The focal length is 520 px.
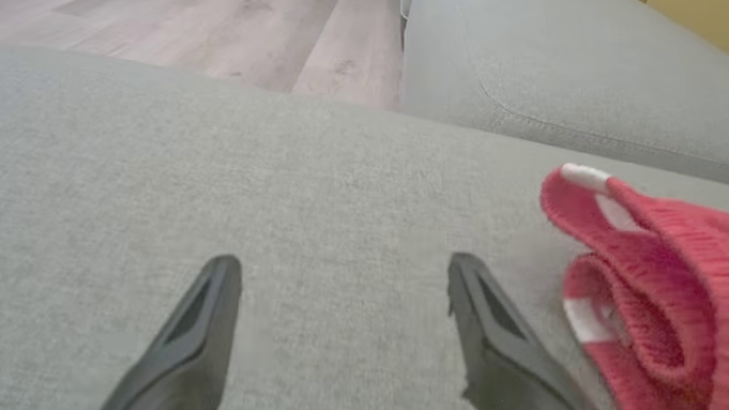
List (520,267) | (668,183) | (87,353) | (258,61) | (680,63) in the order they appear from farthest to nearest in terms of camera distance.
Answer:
(258,61) > (680,63) > (668,183) > (520,267) > (87,353)

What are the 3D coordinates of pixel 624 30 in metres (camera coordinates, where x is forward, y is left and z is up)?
(0.845, -0.407, 0.273)

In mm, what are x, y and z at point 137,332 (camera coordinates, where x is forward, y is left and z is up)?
(167, 74, -42)

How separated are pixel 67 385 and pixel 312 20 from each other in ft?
5.96

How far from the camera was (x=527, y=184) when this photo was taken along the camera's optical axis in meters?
0.31

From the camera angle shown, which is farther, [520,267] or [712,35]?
[712,35]

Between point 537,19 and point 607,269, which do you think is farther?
point 537,19

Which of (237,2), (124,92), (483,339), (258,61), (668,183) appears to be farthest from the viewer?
(237,2)

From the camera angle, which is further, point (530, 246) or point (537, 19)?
point (537, 19)

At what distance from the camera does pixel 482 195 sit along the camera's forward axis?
284 millimetres

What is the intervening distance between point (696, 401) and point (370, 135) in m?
0.22

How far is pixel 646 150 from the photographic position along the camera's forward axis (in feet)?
1.81

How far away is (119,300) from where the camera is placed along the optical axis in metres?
0.18

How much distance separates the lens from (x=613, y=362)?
182 mm

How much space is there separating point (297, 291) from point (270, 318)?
0.02 m

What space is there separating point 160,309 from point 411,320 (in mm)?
90

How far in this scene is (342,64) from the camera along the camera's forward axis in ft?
5.02

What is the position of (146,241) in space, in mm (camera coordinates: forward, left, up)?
(202, 86, -14)

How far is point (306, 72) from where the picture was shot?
4.682 ft

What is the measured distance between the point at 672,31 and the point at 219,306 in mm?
1097

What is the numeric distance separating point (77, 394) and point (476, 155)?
0.26 metres

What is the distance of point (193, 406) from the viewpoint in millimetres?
75

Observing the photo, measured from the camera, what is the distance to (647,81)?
637 millimetres
